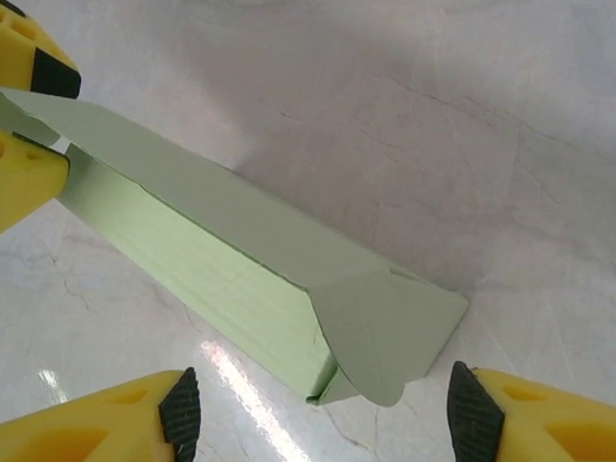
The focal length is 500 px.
Which one is closer up, the surface at (86, 386) or the surface at (536, 432)?
(A) the surface at (86, 386)
(B) the surface at (536, 432)
Answer: B
Which one is closer up, the surface at (29, 418) or the surface at (482, 290)?
(A) the surface at (29, 418)
(B) the surface at (482, 290)
Answer: A
Which one is closer up, the surface at (410, 23) or the surface at (549, 185)?
(A) the surface at (410, 23)
(B) the surface at (549, 185)
Answer: B
For this image, determine the depth of the surface at (585, 313).
(A) 198mm
(B) 111mm
Answer: A
Estimate the distance that separates the surface at (29, 418) and the surface at (86, 386).
(A) 268mm
(B) 413mm
(C) 637mm
Answer: A
How far would I have to move to get from the surface at (482, 290) to the surface at (549, 185) in a straight line?
(A) 13mm
(B) 27mm
(C) 54mm
(D) 110mm
Answer: C
